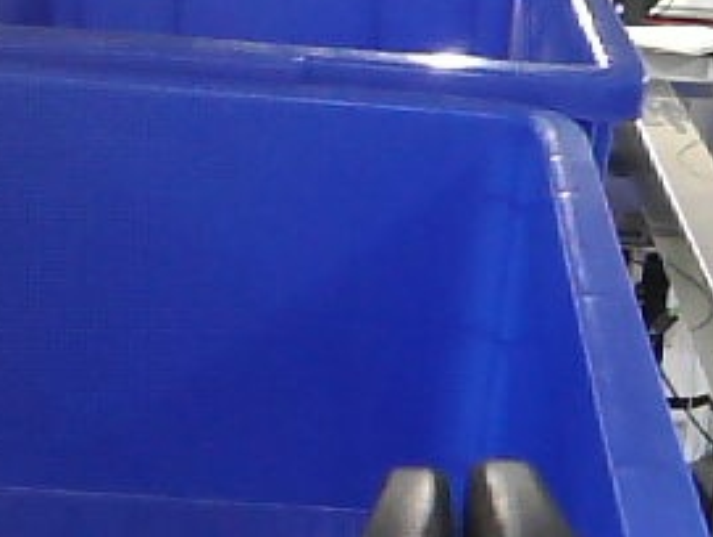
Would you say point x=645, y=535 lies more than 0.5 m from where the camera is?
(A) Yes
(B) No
B
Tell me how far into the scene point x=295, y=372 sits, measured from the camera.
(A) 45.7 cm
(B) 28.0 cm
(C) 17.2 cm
A
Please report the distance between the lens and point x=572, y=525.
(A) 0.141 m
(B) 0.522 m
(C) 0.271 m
C
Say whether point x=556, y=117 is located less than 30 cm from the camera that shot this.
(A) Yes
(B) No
B
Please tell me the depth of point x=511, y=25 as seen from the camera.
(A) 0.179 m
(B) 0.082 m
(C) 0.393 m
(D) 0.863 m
D
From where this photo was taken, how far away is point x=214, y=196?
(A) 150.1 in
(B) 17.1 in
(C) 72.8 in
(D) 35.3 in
B
